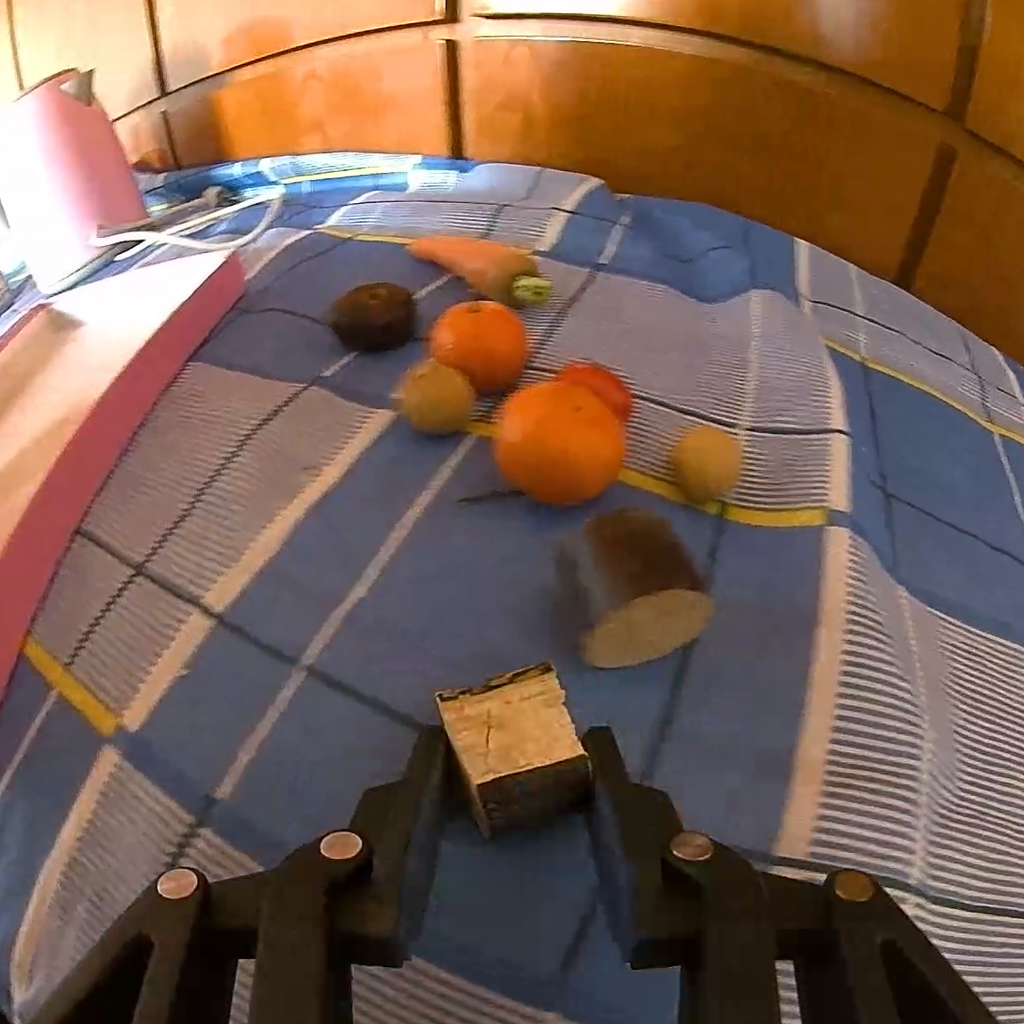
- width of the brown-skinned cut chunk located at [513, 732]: 1.0 inches
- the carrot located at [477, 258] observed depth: 9.5 inches
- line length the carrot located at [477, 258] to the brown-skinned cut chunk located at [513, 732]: 9.4 inches
